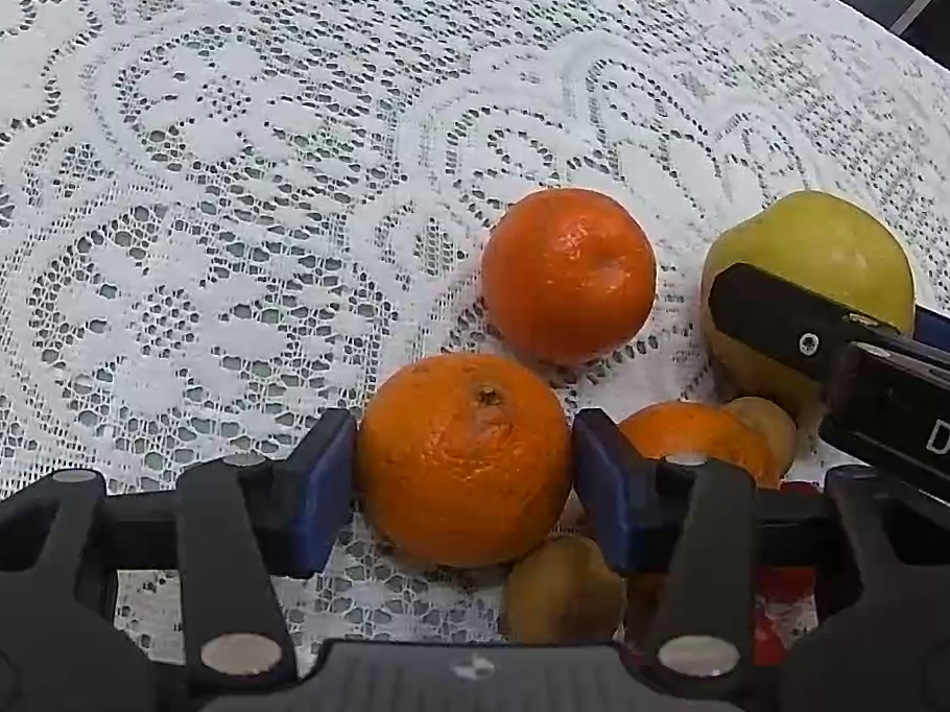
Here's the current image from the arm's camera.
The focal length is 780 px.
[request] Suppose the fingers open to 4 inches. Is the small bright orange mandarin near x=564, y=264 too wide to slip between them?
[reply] nope
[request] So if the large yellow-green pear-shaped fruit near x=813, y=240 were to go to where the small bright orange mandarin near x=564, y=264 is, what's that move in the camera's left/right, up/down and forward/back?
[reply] 2.7 inches left; 0.2 inches down; 0.4 inches back
